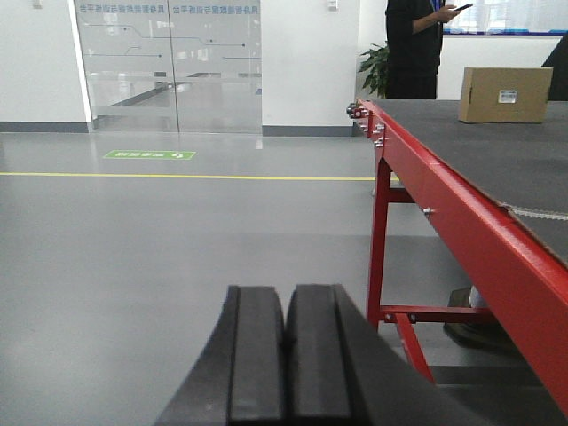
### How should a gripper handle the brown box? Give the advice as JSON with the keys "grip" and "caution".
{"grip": "hold it evenly by two opposite sides and keep it level", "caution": "don't squeeze hard, as cardboard can crush, and lift slowly because the weight of the contents is unknown"}

### Tell me the distance between the camera and the point at (336,256). Answer in feet. Just the number.
6.9

### What's the distance to the point at (327,271) from the camera position, in feet? Just the number.
6.5

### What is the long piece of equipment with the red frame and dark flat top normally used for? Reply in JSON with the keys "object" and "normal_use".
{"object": "long red-framed piece of equipment with a dark flat top, which looks like a conveyor", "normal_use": "moving or holding goods as they are handled"}

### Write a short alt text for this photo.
Gripper facing a grey floor beside a red-framed conveyor

### Depth estimate for the package at (506,95), please. Answer in feet. Just the number.
4.1

